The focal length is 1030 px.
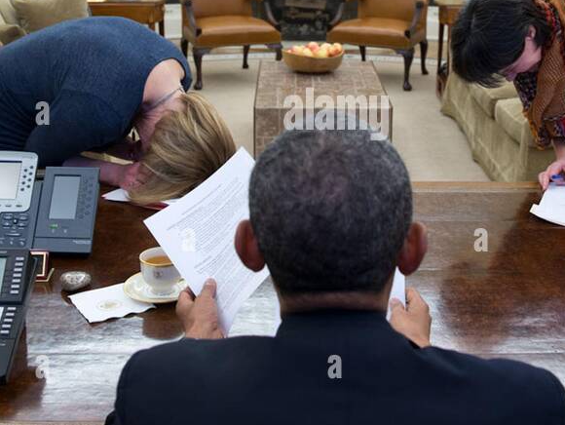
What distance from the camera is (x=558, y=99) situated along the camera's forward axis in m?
3.14

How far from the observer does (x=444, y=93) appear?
7835 mm

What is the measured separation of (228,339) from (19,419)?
565mm

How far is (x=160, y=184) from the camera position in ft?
8.46

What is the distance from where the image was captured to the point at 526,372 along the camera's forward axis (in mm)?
1378

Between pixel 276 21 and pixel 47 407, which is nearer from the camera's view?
pixel 47 407

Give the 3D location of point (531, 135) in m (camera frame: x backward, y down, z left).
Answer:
(-5.12, -0.38, -1.25)

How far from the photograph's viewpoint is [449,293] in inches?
90.0

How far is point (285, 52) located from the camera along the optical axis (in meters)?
6.99

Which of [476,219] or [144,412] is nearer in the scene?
[144,412]

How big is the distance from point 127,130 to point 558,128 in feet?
4.56

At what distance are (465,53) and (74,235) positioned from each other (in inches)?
46.5

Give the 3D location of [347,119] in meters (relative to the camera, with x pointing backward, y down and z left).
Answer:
(-5.98, -0.54, -0.38)

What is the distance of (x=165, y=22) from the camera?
10.5m

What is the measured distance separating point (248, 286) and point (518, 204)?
3.74ft

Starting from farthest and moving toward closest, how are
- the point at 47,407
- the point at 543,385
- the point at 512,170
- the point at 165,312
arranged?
the point at 512,170, the point at 165,312, the point at 47,407, the point at 543,385

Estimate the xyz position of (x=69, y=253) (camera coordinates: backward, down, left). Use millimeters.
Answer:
(-2509, 98, 508)

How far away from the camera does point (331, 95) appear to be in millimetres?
6381

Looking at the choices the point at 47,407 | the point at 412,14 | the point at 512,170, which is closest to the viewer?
the point at 47,407

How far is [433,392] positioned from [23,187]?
4.44 feet

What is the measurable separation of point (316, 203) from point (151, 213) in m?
1.51

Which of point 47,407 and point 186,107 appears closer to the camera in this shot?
point 47,407

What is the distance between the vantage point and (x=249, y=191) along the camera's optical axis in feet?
4.67
